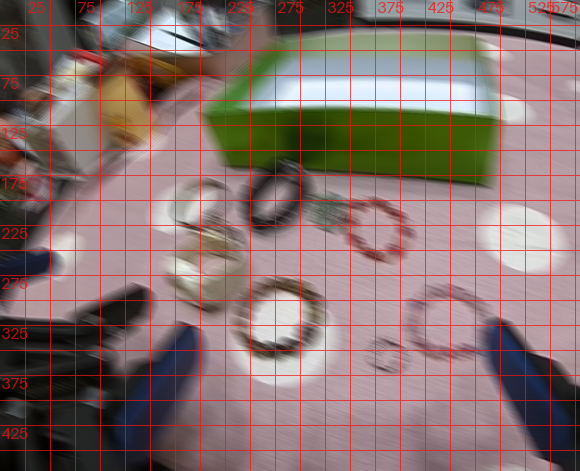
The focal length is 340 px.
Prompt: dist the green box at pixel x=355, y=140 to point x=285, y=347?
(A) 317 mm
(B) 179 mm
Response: B

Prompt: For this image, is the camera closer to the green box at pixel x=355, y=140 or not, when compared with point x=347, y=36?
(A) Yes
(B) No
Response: A

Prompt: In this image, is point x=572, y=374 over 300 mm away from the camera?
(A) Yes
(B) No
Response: B

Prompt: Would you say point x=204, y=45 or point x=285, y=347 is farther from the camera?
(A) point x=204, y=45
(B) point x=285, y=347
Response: A

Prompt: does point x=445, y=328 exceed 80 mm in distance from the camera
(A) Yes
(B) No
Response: A

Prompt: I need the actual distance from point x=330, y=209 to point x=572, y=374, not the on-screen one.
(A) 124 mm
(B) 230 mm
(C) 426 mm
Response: B

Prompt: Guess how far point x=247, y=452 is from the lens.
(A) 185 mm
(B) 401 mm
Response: A

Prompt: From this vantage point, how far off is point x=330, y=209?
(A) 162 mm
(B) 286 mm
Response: B

